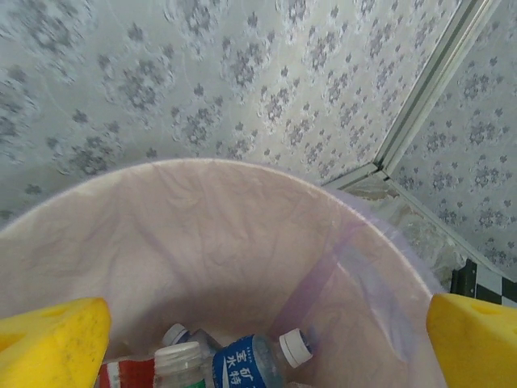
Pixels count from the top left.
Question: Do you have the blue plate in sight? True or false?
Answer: False

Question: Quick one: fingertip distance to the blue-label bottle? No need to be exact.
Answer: 9in

